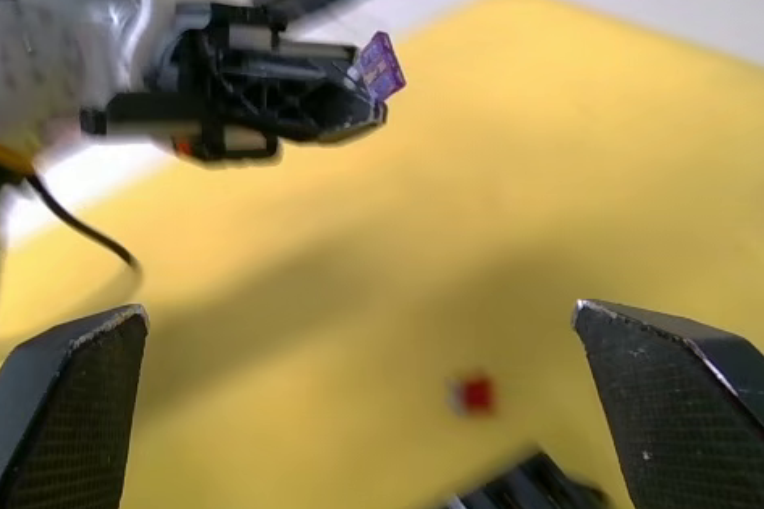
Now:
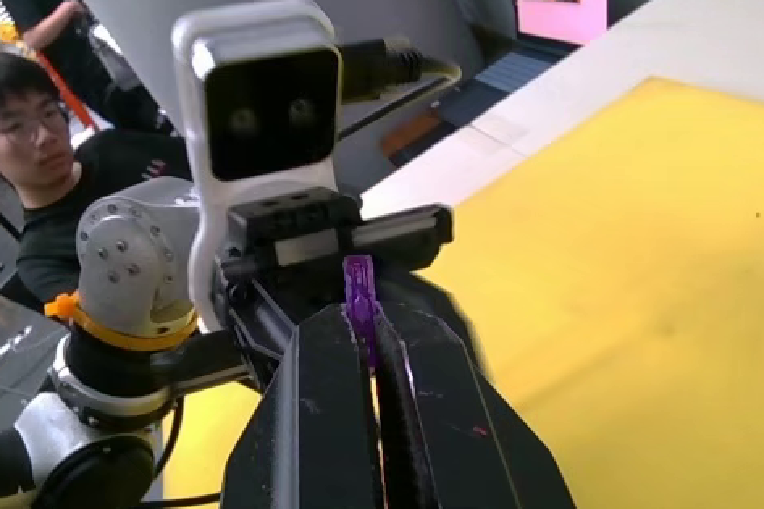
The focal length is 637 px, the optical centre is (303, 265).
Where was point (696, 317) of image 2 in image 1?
[519, 190]
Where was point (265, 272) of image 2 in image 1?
moved
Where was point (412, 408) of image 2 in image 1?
on the gripper
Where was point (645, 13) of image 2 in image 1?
out of view
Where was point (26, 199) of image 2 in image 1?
out of view
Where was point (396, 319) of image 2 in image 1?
on the gripper
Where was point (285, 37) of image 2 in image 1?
out of view
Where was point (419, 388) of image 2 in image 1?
on the gripper
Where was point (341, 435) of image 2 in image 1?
on the gripper
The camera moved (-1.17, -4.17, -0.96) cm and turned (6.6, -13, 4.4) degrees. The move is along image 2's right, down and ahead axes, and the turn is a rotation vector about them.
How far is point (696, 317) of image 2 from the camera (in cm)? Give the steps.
In image 1: (519, 190)
Lens distortion: small
With the camera's turn undone = (519, 190) rotated by (-6.6, 13, -4.4) degrees = (689, 236)
Shift in y = 236 - 317 = -81 px
Pixels from centre = 236 - 265 = -29 px
Depth = (focal length · move down - pixels from centre · move ahead) / shift = (637 · (-4.17) - (-29) · (-0.96)) / (-81) = (-2656.29 - 27.84) / (-81) = -2684.13 / (-81) = 33.1 cm
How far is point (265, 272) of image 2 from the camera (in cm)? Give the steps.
In image 1: it moved, so can't triangulate
Depth ≈ 18.2 cm
